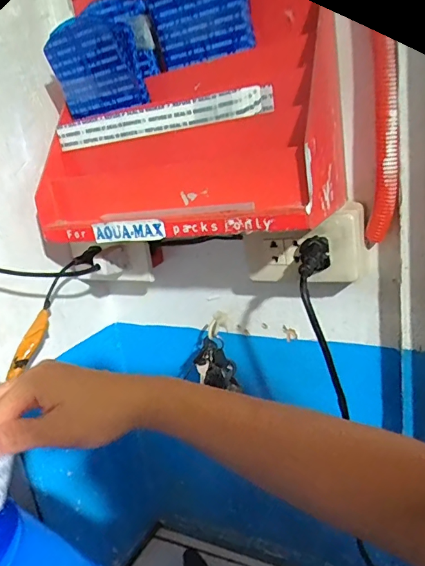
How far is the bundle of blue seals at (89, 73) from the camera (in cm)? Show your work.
Edges: (81, 15), (107, 112)
Real span ≈ 11.0 cm
Span in pixels = √((107 - 81)² + (112 - 15)²) = 100 px
Focal length ≈ 450 px
Distance from the camera = focal length × real span / span in pixels = 450 × 11.0 / 100 = 49.5 cm
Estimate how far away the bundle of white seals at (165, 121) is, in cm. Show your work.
Edges: (58, 138), (273, 97)
Real span ≈ 22.6 cm
Span in pixels = √((273 - 58)² + (138 - 97)²) = 219 px
Distance from the camera = focal length × real span / span in pixels = 450 × 22.6 / 219 = 46.4 cm
